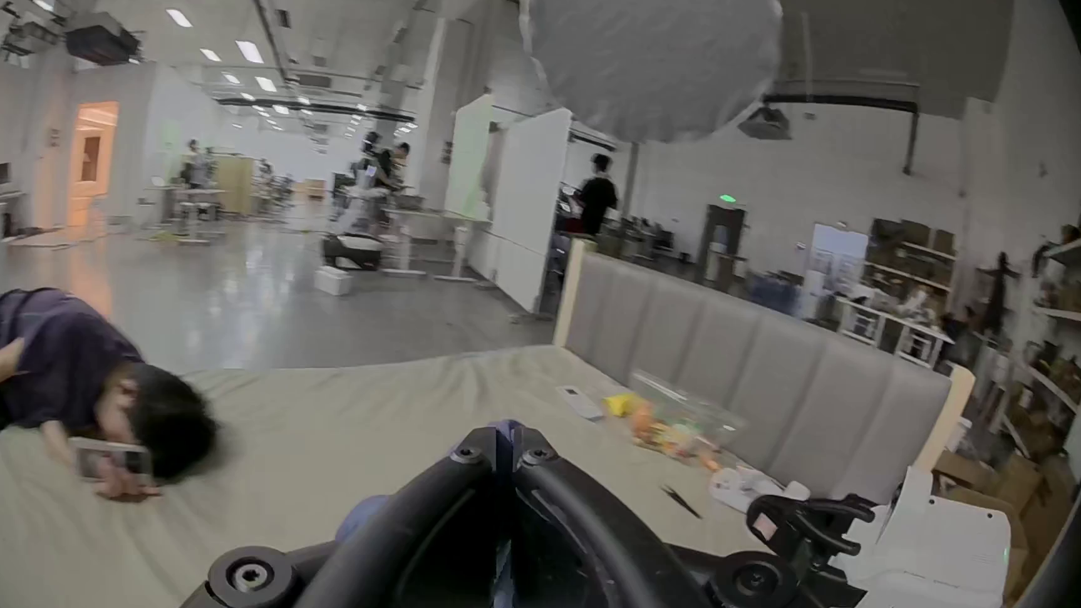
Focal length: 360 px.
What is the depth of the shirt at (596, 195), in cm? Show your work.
Real size ≈ 57.4 cm
Edges: (594, 177), (601, 224)
Size in pixels = √((601 − 594)² + (224 − 177)²) = 48 px
Depth = focal length × real size / size in pixels = 360 × 57.4 / 48 = 430.5 cm
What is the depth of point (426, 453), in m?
0.630
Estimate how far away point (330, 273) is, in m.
2.906
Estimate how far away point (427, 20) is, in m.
5.525
